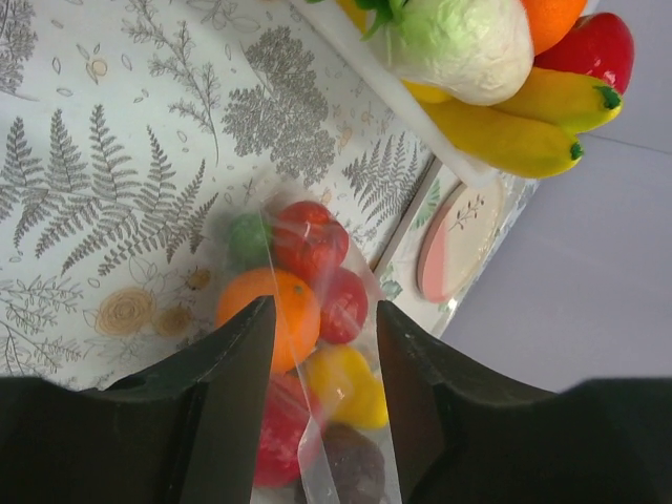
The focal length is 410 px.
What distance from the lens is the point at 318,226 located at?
301 mm

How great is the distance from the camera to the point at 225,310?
0.285m

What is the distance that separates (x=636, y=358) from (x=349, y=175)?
634 mm

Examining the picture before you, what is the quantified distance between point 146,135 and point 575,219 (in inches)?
31.95

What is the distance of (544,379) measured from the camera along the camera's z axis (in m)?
0.738

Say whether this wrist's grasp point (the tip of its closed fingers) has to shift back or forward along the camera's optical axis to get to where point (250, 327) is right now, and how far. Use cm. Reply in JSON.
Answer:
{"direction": "back", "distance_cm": 4.1}

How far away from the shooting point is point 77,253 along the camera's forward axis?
246mm

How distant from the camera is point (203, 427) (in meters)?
0.065

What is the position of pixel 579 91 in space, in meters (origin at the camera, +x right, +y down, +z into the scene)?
(0.136, -0.089, 0.221)

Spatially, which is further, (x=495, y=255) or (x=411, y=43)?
(x=495, y=255)

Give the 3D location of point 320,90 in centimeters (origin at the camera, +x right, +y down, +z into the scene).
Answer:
(-0.5, -12.8, 31.9)

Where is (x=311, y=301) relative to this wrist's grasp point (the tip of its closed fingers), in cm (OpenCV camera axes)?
(-1.0, 1.3, 13.1)

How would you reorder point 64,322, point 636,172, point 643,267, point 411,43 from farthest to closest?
1. point 636,172
2. point 643,267
3. point 64,322
4. point 411,43

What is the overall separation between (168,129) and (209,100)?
0.032 metres

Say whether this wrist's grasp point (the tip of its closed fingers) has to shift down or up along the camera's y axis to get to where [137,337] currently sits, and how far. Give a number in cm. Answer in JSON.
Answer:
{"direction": "down", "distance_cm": 4.3}

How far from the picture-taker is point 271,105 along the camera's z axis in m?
0.294

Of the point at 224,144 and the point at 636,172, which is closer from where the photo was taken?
the point at 224,144

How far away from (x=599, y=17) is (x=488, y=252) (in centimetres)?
47.7

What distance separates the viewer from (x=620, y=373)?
691mm

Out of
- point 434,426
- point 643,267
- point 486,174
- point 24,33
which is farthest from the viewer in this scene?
point 643,267

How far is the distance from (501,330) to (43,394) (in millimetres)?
853

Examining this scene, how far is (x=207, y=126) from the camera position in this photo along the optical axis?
0.267 metres

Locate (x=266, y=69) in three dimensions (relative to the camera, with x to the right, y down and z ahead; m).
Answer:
(-0.042, -0.126, 0.278)

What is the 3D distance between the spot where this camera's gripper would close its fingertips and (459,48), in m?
0.115

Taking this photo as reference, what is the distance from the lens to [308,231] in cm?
29.4

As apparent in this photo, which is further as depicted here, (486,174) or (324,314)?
(486,174)

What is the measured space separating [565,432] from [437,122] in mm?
286
